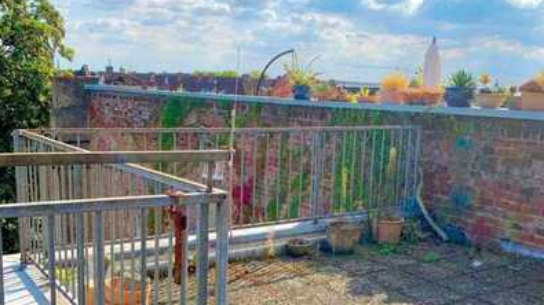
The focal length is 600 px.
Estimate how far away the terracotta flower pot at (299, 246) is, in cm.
500.4
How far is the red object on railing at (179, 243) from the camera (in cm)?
212.3
